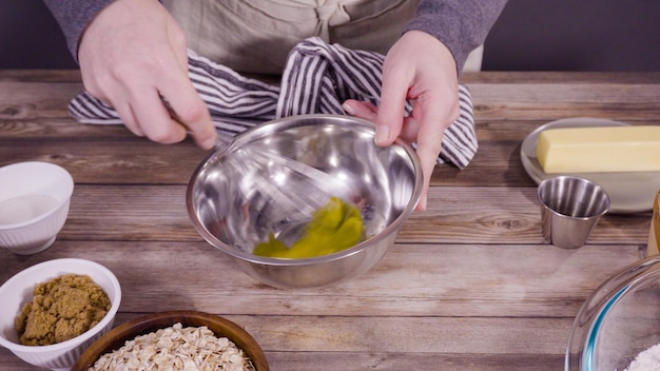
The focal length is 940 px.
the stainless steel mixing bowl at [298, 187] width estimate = 21 centimeters
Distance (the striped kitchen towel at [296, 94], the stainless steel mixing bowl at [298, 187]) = 12 centimeters
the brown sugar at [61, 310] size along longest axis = 8 centimeters
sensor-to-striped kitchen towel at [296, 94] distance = 94 centimeters
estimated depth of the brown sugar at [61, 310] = 74 centimeters
